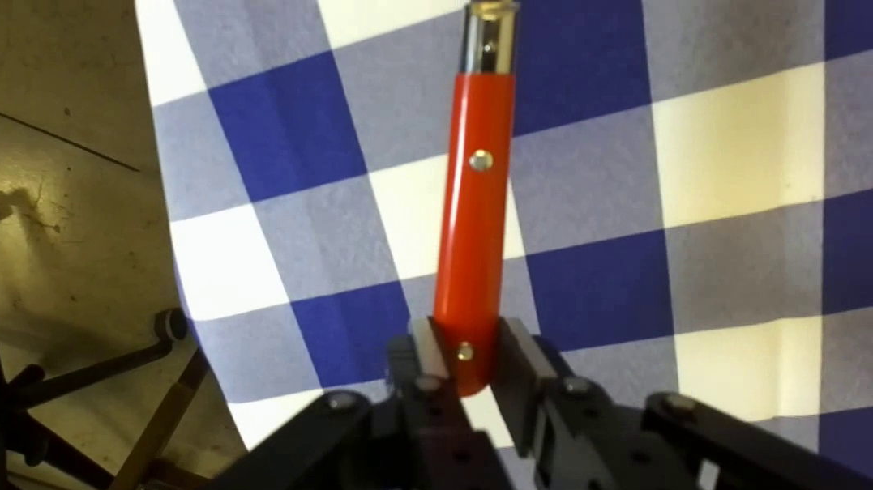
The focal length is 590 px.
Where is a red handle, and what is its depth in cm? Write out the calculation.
Pixel: (468, 296)
Edges: (441, 231), (503, 236)
Size in pixels = sqrt((503 - 441)**2 + (236 - 231)**2) = 62 px
True size ~ 1.6 cm
Distance = focal length * true size / size in pixels = 590 * 1.6 / 62 = 15.2 cm
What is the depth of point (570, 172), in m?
0.194
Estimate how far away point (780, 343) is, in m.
0.210
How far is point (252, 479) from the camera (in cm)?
9.7
